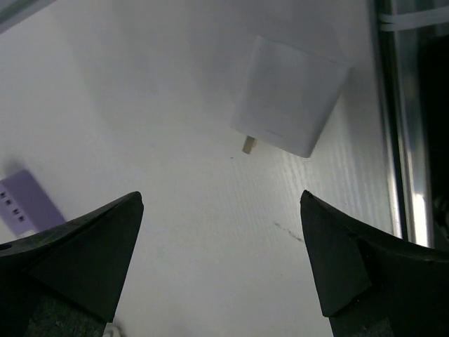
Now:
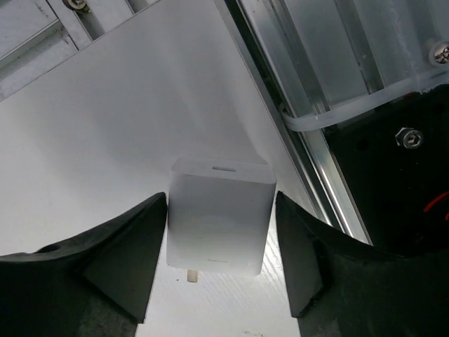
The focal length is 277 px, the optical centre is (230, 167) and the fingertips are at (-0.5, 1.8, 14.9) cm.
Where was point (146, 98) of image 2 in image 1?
out of view
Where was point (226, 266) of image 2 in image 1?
[281, 140]
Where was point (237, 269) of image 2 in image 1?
[289, 146]
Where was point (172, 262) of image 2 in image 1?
[235, 125]
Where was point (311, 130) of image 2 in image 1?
[406, 29]
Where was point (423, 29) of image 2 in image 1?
out of view
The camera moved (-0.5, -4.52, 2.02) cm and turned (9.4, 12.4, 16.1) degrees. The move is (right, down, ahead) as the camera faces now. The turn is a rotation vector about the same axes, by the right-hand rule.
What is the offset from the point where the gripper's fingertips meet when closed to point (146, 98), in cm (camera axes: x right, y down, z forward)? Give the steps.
In image 1: out of view, so can't triangulate
Depth by eye ≈ 15.5 cm
Right of the camera = (x − centre x) × depth / focal length = (146 − 230) × 15.5 / 277 = -4.7 cm
Down from the camera = (y − centre y) × depth / focal length = (98 − 167) × 15.5 / 277 = -3.9 cm
From the fingertips = (right, down, depth) − fingertips = (-4.7, -3.9, 15.5) − (-0.5, 1.8, 14.9) = (-4.2, -5.7, 0.6) cm
Between the fingers? no
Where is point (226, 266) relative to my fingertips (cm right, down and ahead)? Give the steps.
In image 1: (281, 140)
Lens distortion: small
Corrected for the turn = (281, 140) rotated by (-9.4, -12.4, -16.1) degrees = (218, 181)
Disparity in y = 181 − 266 = -85 px
Pixels from centre = 181 − 167 = 14 px
Depth = (focal length × move down − pixels from centre × move ahead) / disparity = (277 × (-4.52) − 14 × 2.02) / (-85) = (-1252.04 − 28.28) / (-85) = -1280.32 / (-85) = 15.1 cm
Right of the camera = (x − centre x) × depth / focal length = (226 − 230) × 15.1 / 277 = -0.2 cm
Down from the camera = (y − centre y) × depth / focal length = (266 − 167) × 15.1 / 277 = 5.4 cm
From the fingertips = (right, down, depth) − fingertips = (-0.2, 5.4, 15.1) − (-0.5, 1.8, 14.9) = (0.3, 3.6, 0.2) cm
Between the fingers? no
